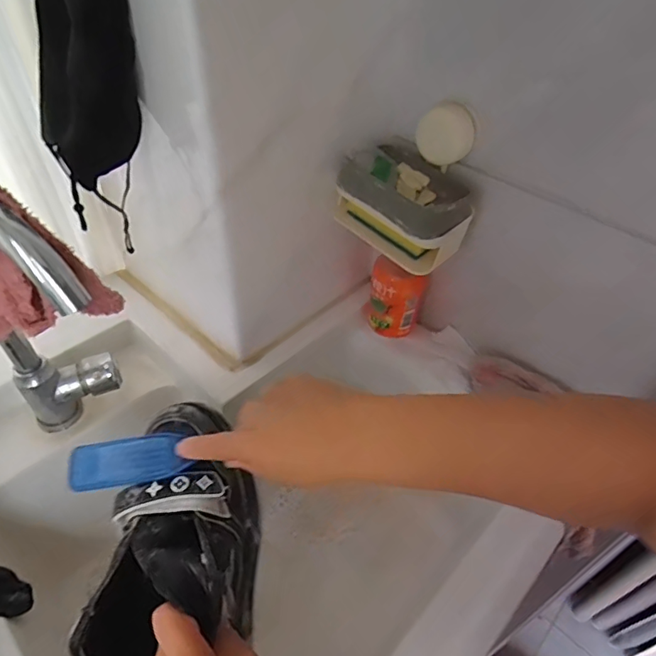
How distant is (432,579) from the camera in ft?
2.161

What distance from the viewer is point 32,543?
538 millimetres

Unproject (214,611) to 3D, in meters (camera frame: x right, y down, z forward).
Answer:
(-0.080, 0.199, 0.345)

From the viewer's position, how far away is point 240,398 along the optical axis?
21.55 inches

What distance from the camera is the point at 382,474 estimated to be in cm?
32.4

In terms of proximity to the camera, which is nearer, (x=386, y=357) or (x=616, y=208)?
(x=616, y=208)

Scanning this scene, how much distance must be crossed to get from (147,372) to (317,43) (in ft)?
1.366

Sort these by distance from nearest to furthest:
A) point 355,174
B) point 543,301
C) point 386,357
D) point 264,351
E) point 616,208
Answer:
point 616,208 < point 355,174 < point 543,301 < point 264,351 < point 386,357

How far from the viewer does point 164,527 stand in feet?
1.298

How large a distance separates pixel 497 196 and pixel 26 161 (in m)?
0.508

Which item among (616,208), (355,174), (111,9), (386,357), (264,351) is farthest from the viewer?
(386,357)

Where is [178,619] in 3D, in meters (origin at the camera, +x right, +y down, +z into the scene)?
(-0.096, 0.188, 0.316)

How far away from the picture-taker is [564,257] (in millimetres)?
492

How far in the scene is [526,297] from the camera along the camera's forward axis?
21.62 inches

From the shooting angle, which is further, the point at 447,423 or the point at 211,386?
the point at 211,386

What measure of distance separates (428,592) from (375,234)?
0.477 metres

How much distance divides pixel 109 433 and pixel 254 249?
28.8cm

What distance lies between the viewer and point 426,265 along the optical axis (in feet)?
1.659

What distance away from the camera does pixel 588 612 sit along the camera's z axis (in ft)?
4.052

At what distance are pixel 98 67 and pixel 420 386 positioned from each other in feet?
1.597

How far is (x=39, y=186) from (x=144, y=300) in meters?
0.178

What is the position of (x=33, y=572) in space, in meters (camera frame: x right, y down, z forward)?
(-0.329, 0.273, 0.548)

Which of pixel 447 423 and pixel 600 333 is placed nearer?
pixel 447 423
